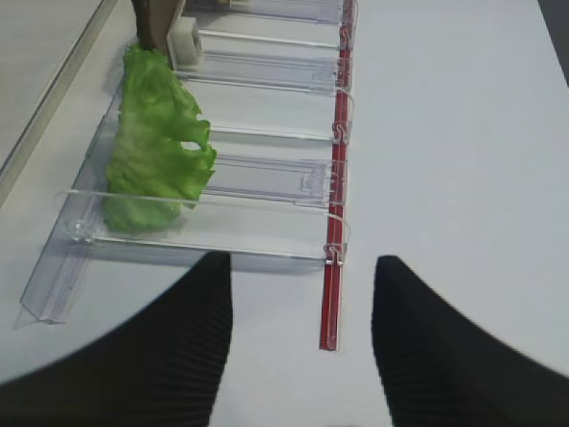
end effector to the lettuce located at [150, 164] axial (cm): 17.2
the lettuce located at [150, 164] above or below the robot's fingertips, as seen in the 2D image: above
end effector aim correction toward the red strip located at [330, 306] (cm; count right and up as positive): (+1.5, -11.2)
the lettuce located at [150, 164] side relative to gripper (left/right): left
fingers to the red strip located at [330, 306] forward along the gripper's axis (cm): 13.9
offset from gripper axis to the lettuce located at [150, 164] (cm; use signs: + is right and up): (-9.7, -3.0)
